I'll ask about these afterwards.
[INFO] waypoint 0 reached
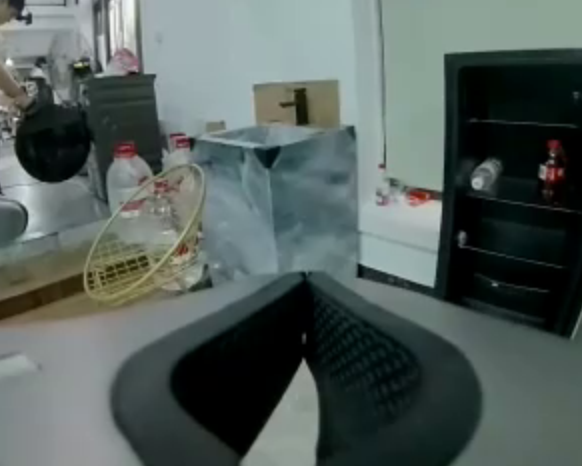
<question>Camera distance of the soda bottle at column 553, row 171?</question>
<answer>583 mm or so.</answer>
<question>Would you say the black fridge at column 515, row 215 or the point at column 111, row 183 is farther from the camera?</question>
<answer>I'd go with the point at column 111, row 183.</answer>
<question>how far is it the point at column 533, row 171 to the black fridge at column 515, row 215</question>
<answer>About 154 mm apart.</answer>
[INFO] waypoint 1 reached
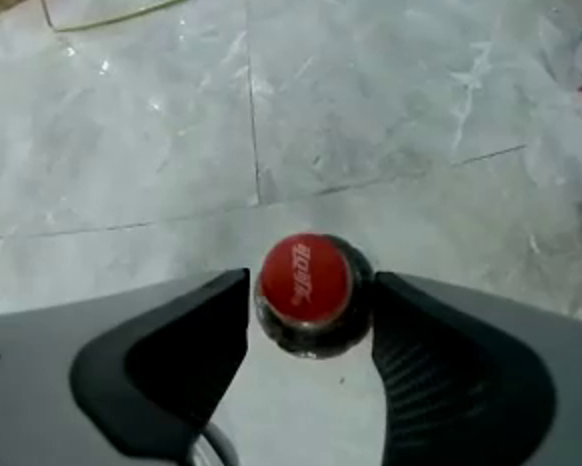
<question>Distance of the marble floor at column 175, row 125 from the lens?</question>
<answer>Close to 345 mm.</answer>
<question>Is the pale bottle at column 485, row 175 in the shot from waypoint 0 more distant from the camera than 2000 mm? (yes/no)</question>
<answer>no</answer>
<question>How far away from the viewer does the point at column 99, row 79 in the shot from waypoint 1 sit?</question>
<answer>403 mm, roughly.</answer>
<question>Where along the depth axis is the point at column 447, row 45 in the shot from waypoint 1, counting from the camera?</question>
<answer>Estimated at 323 mm.</answer>
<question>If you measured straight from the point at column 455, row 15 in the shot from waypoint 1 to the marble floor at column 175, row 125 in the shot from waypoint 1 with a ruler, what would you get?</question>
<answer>That's roughly 446 mm.</answer>
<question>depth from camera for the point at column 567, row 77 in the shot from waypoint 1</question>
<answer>The point at column 567, row 77 in the shot from waypoint 1 sits about 277 mm away.</answer>
